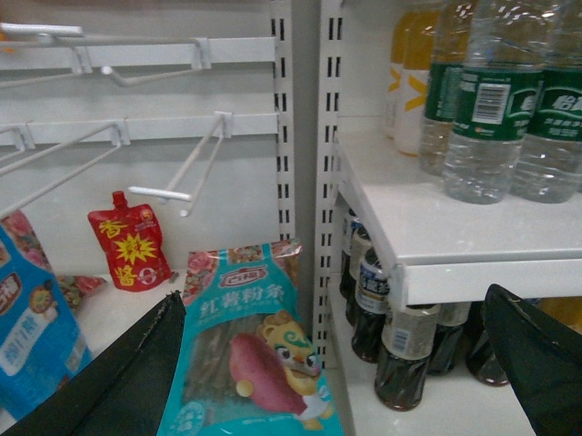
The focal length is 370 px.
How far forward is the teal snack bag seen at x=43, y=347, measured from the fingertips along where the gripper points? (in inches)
Roughly 7.7 inches
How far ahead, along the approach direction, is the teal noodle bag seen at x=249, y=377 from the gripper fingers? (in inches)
Roughly 7.4 inches
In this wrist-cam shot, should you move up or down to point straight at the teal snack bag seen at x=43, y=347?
Down
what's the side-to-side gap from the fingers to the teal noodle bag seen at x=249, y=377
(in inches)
Left: 2.4 inches
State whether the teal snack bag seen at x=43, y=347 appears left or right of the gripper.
Left
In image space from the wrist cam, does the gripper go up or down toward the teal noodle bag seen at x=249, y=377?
Down
